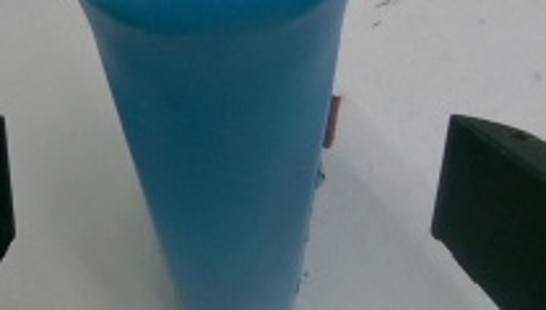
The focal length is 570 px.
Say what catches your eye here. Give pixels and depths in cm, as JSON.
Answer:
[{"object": "bottle", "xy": [219, 66], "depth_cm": 7.7}]

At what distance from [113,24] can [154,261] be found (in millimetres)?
152

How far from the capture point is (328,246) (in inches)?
8.54

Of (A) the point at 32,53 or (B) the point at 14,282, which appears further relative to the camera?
(A) the point at 32,53

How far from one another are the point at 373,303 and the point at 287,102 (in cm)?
13.5

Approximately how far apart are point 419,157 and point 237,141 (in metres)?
0.16

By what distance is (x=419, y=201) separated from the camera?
0.748ft

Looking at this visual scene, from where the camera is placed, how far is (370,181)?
232 mm

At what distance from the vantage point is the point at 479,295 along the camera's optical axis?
0.693 feet

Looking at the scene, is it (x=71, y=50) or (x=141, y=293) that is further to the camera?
(x=71, y=50)

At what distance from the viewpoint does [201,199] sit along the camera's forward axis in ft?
0.36

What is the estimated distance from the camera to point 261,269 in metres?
0.14

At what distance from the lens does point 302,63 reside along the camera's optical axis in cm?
8.4

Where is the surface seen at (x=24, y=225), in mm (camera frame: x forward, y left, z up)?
(214, 99, -28)

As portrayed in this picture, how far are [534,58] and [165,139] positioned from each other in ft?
0.72

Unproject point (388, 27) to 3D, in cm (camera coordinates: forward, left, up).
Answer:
(27.4, -5.3, 6.0)

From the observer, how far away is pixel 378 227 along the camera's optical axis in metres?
0.22

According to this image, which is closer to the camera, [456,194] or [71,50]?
[456,194]
